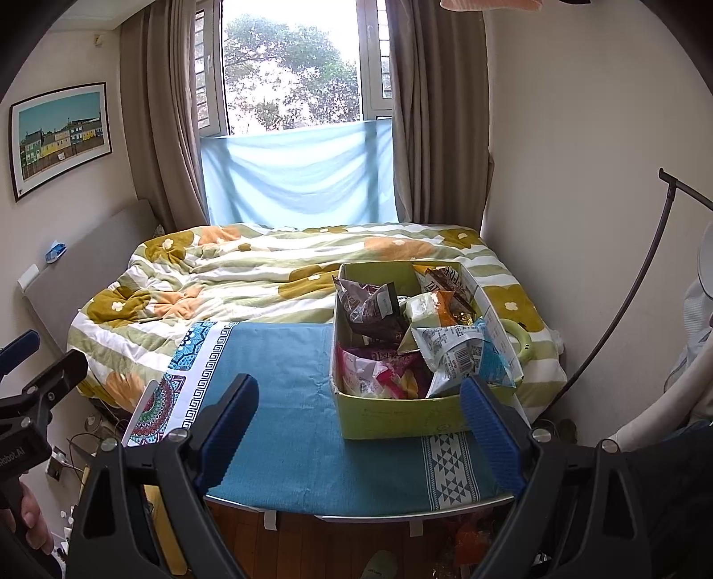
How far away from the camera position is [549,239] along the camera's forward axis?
2.830 ft

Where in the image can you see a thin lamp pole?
[621, 311]

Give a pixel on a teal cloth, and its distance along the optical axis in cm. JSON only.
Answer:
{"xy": [285, 401], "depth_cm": 43.0}

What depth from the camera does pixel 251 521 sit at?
738 mm

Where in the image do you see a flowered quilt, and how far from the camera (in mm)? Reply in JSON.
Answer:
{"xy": [250, 276], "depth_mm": 1083}

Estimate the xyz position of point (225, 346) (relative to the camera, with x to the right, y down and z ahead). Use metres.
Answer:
(-0.286, 0.090, 0.539)

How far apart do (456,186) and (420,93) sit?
0.584 metres

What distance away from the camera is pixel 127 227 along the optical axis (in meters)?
1.109

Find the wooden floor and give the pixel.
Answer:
[339,548]

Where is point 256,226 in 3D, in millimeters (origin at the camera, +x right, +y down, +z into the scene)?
(-590, -454, 1472)

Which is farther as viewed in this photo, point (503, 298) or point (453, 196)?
point (453, 196)

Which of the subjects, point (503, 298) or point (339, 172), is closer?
point (503, 298)

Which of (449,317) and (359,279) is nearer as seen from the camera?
(449,317)

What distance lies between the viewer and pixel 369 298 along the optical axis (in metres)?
0.391

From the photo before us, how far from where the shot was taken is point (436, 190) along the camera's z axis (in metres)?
1.424

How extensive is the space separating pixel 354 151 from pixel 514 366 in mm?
1499

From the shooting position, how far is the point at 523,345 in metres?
0.679

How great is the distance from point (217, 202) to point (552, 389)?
198.3cm

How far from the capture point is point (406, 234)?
1329 millimetres

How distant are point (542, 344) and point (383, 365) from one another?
641mm

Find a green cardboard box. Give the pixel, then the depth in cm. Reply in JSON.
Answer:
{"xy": [392, 412], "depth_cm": 30.2}

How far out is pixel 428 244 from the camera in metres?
1.144
